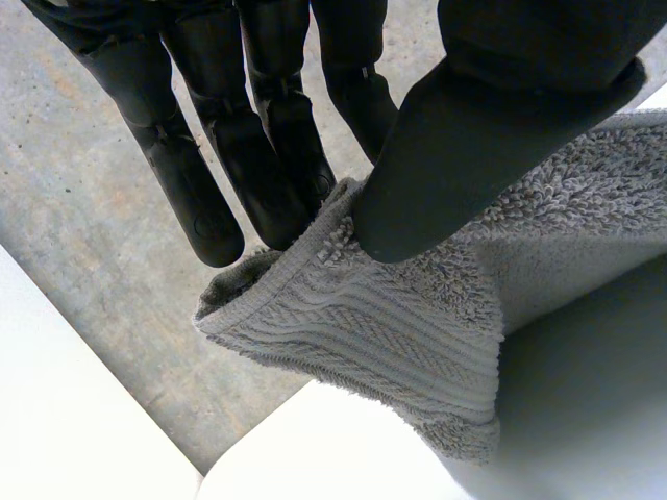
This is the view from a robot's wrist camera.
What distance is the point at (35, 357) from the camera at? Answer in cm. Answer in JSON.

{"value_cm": 56.7}

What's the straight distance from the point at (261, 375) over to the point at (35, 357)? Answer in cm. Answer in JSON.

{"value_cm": 31.6}

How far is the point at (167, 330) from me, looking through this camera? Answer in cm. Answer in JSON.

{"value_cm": 63.2}

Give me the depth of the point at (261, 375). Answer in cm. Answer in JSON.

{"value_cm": 65.1}

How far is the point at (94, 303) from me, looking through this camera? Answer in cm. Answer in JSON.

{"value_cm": 61.8}

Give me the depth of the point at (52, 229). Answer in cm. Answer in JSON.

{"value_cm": 61.2}

